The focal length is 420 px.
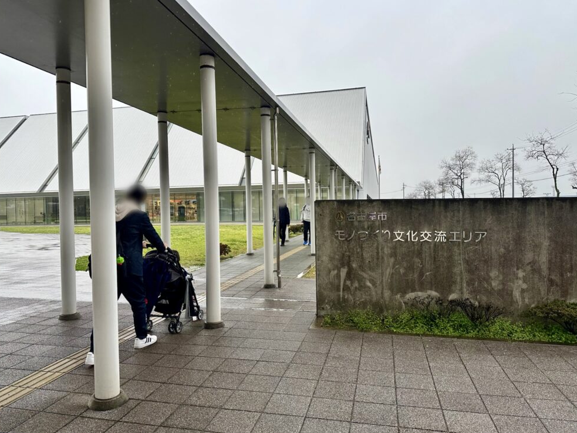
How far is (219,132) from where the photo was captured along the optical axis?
1124 cm

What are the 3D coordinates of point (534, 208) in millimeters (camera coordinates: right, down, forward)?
(3238, -101, 5474)

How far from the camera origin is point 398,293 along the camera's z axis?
582cm

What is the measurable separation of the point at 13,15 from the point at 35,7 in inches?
14.1

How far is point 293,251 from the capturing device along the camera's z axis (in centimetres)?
1645

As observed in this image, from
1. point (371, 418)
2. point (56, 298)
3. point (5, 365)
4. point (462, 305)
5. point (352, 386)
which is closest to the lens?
point (371, 418)

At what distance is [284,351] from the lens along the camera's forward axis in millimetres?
4830

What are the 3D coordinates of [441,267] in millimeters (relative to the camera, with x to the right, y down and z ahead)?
(2092, 692, 5712)

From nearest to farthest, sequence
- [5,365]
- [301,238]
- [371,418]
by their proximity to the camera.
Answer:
[371,418] < [5,365] < [301,238]

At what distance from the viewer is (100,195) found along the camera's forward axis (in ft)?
11.3

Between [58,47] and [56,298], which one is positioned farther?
[56,298]

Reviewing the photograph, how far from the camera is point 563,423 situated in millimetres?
3113

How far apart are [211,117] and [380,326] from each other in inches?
144

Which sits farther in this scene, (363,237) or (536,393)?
(363,237)

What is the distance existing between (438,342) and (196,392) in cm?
295

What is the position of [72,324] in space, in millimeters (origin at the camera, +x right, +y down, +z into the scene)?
(-3125, 1563, 6081)

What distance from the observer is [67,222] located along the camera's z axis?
602cm

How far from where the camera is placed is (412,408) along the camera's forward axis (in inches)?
133

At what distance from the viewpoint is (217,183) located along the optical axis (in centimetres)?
597

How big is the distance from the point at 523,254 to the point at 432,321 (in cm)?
148

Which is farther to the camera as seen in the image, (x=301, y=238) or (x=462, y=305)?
(x=301, y=238)

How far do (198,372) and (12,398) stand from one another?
1611 mm

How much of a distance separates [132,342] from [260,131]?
7.06m
